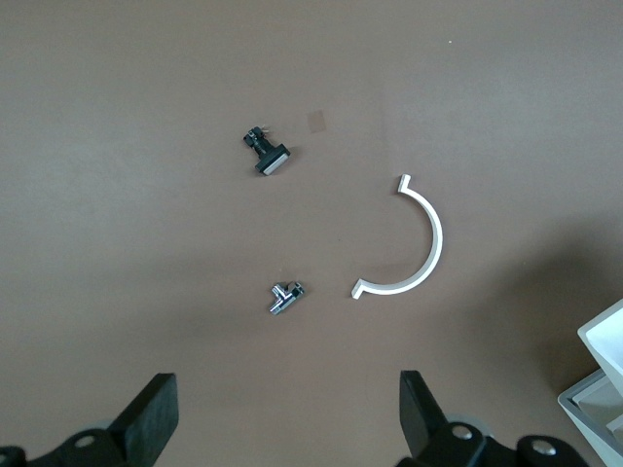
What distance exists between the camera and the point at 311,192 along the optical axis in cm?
55.4

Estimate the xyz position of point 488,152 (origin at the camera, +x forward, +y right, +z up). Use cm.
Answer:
(53.9, 24.9, 12.3)

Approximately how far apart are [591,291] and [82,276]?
778 millimetres

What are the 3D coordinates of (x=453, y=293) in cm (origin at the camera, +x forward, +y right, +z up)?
(56.9, 21.0, -8.4)

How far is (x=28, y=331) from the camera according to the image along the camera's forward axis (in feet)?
1.96

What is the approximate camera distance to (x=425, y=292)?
22.45 inches

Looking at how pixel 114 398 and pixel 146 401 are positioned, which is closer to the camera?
pixel 146 401

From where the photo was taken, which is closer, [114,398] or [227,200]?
[227,200]

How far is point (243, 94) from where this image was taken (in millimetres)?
537

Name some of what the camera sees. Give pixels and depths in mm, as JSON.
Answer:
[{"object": "white curved plastic strip", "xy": [437, 238], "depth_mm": 547}]

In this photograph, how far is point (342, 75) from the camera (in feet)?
1.74

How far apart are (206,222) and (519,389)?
21.66 inches

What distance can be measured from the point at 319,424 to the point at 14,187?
1.963 ft

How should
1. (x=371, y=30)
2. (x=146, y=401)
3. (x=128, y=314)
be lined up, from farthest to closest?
(x=128, y=314) > (x=371, y=30) > (x=146, y=401)

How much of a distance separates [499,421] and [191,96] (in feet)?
2.26

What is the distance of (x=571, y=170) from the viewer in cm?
53.9

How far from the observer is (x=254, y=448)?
615mm

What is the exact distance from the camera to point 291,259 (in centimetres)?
56.8
